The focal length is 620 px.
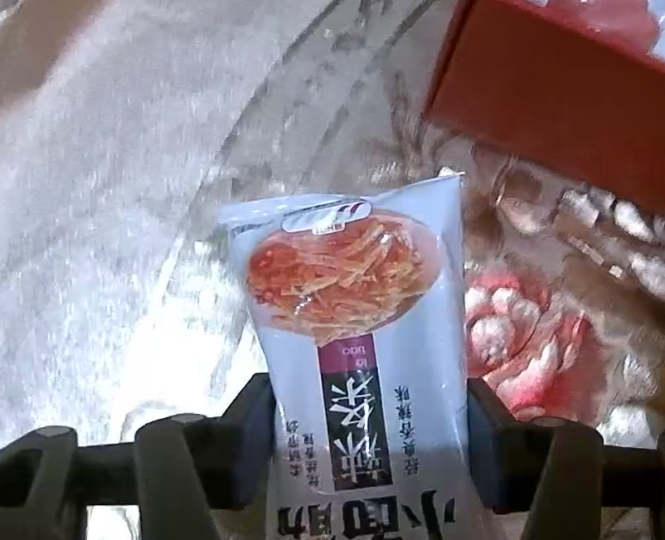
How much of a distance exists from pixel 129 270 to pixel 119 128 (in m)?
0.055

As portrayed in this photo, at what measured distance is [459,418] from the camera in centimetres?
13.8

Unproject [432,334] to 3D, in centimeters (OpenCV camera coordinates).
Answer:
(2.3, 1.5, 14.4)

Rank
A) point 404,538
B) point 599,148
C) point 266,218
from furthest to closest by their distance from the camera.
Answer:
point 599,148, point 266,218, point 404,538

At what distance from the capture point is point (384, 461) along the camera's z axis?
0.452 ft

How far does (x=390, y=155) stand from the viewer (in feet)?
0.711

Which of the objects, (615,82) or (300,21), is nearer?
(615,82)

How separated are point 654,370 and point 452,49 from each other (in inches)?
5.20

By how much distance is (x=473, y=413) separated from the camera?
0.430 ft

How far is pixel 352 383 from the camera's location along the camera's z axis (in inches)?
5.68

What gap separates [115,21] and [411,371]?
0.602 feet

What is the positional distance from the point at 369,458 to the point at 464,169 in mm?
119

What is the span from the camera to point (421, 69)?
0.234m

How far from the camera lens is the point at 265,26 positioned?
23.4cm

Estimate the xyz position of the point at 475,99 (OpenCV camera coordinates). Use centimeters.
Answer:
(4.9, -5.9, 20.4)

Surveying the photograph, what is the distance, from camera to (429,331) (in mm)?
145

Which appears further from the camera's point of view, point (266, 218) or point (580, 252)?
point (580, 252)

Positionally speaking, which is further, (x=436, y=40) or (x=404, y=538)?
(x=436, y=40)

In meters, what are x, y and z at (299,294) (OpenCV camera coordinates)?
(-0.008, 0.006, 0.153)

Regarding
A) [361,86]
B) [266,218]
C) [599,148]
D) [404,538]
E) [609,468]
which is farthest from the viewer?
[361,86]

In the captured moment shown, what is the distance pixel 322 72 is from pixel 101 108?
0.085 m

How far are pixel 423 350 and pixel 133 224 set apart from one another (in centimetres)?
10.7

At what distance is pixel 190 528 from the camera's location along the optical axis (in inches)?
2.78
